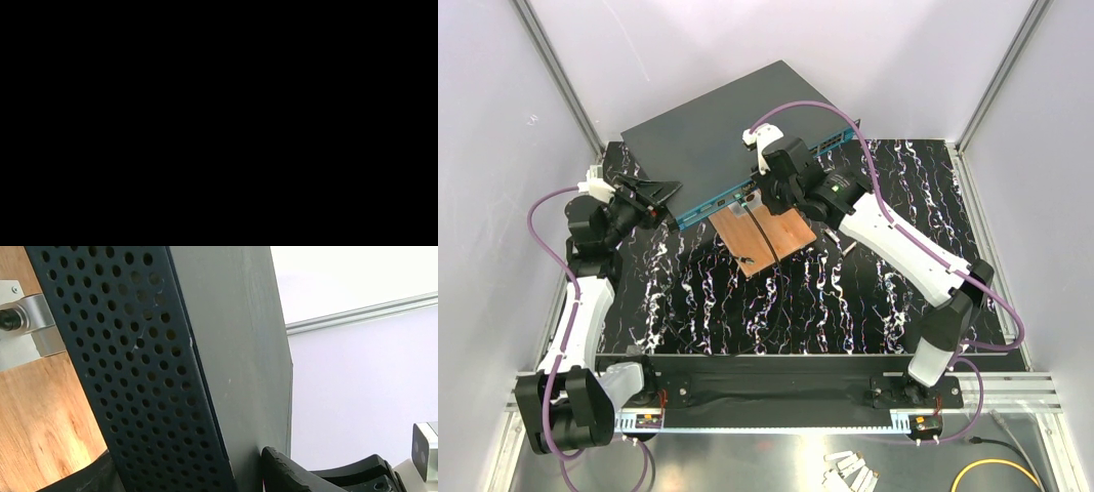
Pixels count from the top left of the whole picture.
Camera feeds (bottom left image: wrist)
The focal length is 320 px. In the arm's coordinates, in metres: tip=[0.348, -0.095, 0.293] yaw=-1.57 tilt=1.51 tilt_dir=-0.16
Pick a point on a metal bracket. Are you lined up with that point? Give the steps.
Metal bracket: at (10, 322)
Spot straight below the gripper: (198, 454)
Error right in the image: about 0.026 m, ignoring height (the point only appears left of the landing spot because of the viewpoint)
Error up in the image: about 0.195 m
Image right, in the arm's axes = (cos(yaw), sin(yaw)) = (cos(-1.57), sin(-1.57)) = (0.001, -1.000)
Image up, in the arm's axes = (-sin(yaw), cos(yaw)) = (1.000, 0.001)
Move = error right * image right + error up * image up = 0.026 * (0.001, -1.000) + 0.195 * (1.000, 0.001) = (0.195, -0.026) m
Target = tip + move = (0.348, -0.095) + (0.195, -0.026) = (0.543, -0.121) m
Length of the move = sqrt(0.195^2 + (-0.026)^2) = 0.197 m
Lined up (within 0.02 m)? 0.197 >= 0.02, so no
